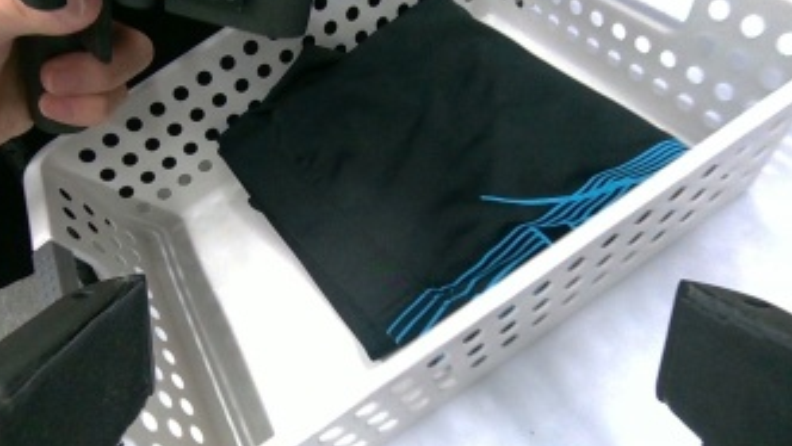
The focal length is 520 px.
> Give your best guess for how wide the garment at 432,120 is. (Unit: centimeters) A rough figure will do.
Maybe 17 centimeters.
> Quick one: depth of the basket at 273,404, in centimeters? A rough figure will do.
Roughly 25 centimeters.
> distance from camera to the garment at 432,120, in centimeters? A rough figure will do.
Around 28 centimeters.
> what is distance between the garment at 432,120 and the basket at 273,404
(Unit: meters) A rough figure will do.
It's about 0.17 meters.
